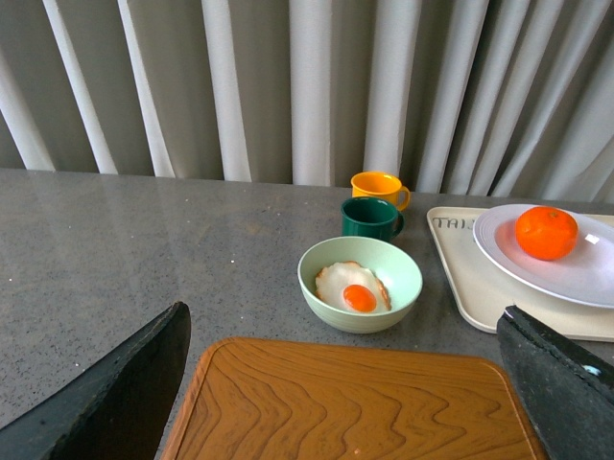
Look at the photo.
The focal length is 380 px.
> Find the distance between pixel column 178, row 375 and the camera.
about 3.7 inches
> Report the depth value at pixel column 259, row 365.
about 14.1 inches
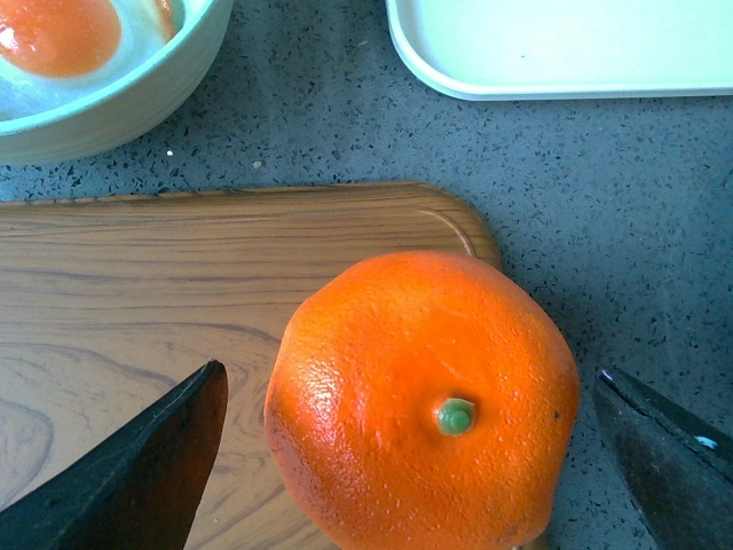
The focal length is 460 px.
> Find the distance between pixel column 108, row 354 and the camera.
about 5.7 inches
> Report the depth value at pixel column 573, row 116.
about 7.8 inches
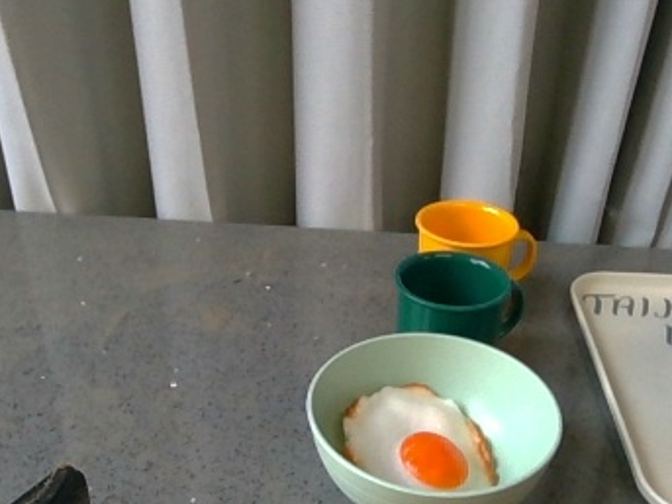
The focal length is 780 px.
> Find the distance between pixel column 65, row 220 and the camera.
about 28.7 inches
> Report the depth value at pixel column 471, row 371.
about 18.1 inches
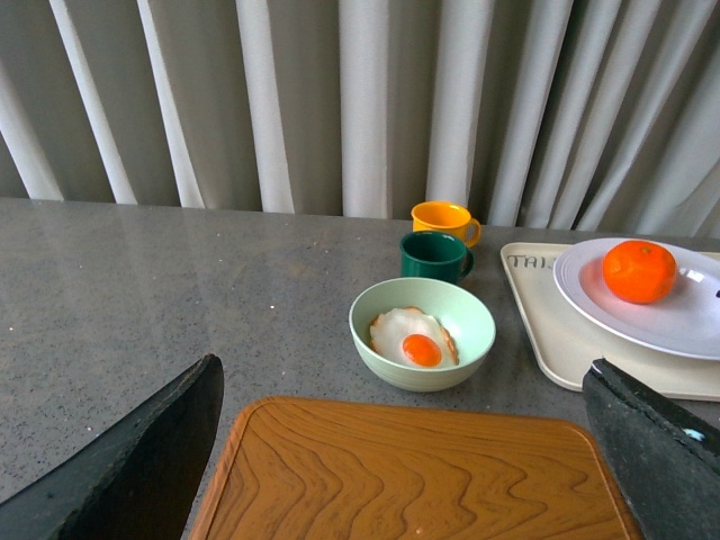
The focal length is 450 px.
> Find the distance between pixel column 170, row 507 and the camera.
about 3.1 inches
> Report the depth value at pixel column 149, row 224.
about 27.3 inches
